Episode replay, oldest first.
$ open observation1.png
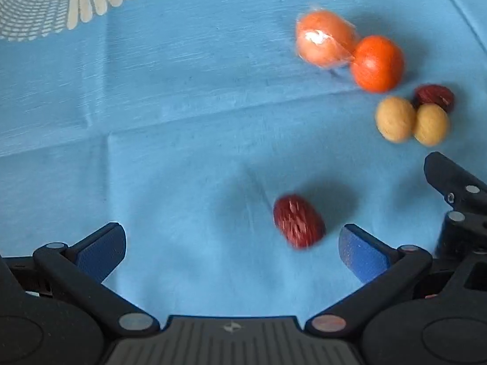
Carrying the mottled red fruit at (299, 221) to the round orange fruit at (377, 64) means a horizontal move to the right in the frame.
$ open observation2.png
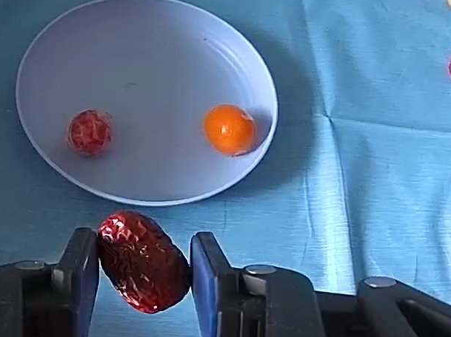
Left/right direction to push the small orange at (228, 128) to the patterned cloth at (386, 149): right.
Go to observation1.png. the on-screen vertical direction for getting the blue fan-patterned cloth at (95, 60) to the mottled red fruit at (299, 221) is down
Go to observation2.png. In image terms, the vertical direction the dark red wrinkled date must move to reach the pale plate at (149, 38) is up.
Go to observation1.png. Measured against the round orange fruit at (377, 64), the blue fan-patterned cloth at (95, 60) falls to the left in the image.
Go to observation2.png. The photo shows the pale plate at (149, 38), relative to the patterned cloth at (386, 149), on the left.
